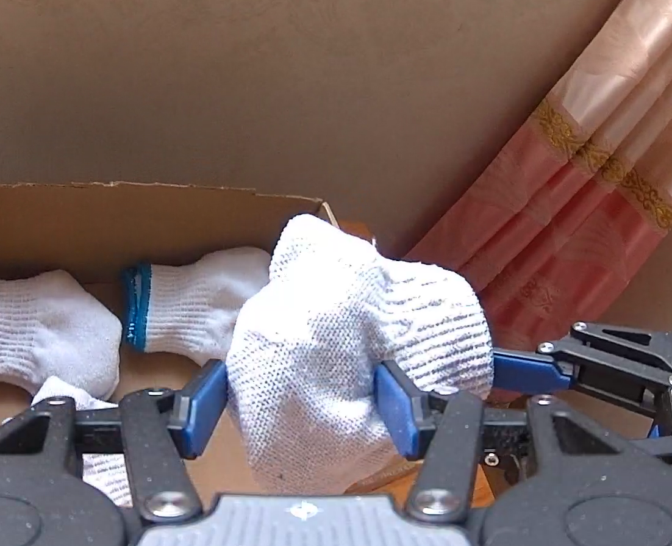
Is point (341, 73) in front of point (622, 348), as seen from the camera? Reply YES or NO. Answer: NO
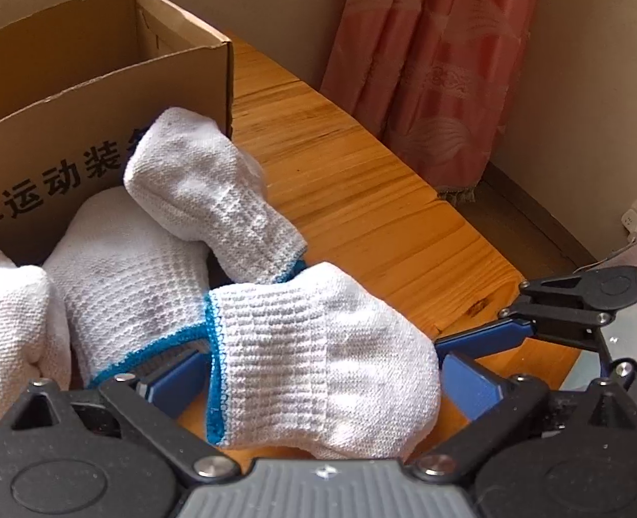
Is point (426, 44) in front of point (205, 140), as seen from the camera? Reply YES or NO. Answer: NO
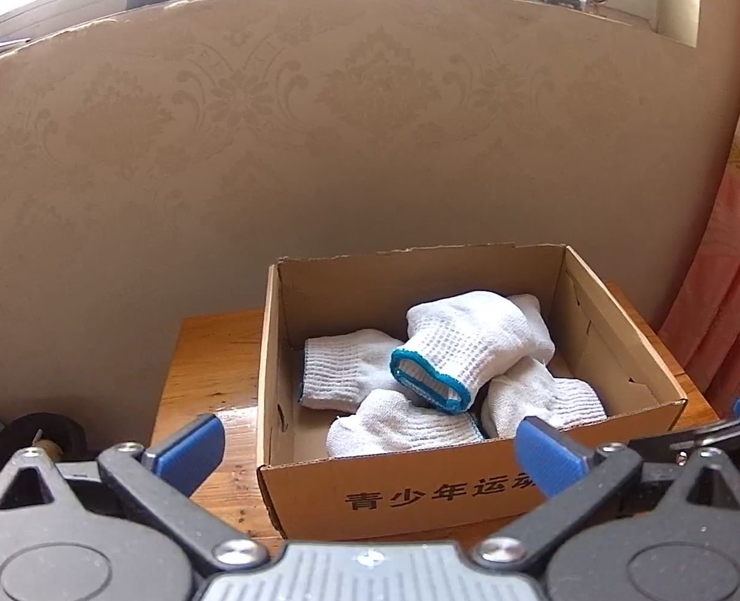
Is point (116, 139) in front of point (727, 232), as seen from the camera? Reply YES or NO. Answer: YES
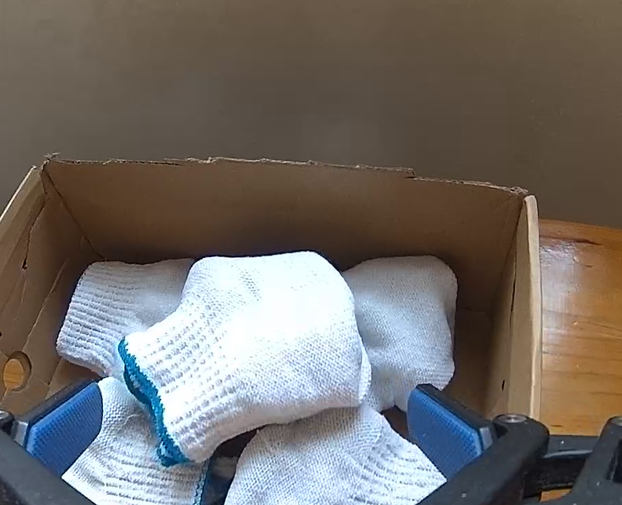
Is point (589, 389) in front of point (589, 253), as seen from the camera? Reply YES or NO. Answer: YES
